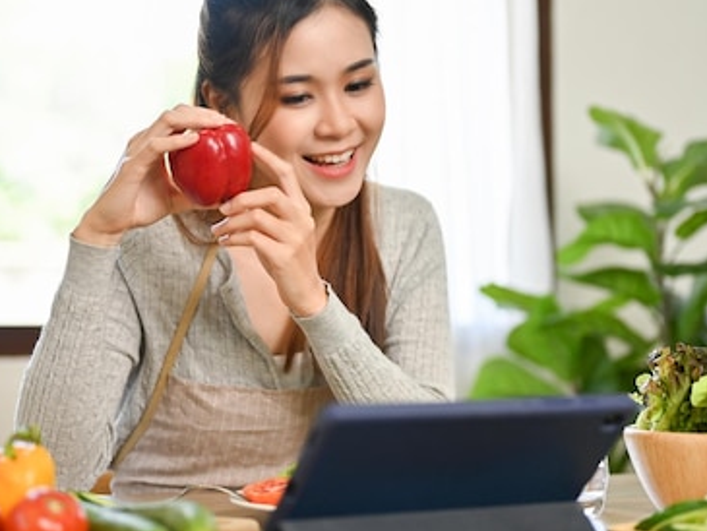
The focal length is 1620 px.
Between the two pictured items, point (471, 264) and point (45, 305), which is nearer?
point (471, 264)

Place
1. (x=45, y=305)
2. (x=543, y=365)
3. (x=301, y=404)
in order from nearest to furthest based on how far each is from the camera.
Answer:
(x=301, y=404) → (x=543, y=365) → (x=45, y=305)

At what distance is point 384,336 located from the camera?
2312mm

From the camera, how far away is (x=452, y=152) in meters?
4.08

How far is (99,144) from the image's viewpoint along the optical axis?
6.32 meters

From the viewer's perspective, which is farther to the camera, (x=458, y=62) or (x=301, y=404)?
(x=458, y=62)

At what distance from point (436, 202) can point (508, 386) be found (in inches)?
19.6

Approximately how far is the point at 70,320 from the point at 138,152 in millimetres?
259

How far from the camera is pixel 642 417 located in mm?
1701

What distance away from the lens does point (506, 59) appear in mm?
4167

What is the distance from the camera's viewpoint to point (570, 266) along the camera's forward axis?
4.31 m

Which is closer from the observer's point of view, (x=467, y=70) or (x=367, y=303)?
(x=367, y=303)

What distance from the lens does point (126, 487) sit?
2.24 m

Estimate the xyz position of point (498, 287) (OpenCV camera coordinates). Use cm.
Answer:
(35, 5, 390)

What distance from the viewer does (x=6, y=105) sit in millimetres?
6581

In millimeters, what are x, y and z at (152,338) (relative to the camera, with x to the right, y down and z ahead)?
(-279, 101, 2250)

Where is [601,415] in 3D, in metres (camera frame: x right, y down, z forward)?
(0.21, 0.12, 1.34)

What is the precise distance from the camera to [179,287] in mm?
2270

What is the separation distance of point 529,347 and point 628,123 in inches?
23.3

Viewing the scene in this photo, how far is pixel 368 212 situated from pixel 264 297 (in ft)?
0.66

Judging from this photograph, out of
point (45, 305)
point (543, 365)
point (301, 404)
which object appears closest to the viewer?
point (301, 404)

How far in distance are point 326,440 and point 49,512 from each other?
0.81ft

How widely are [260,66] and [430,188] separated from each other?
5.92 feet
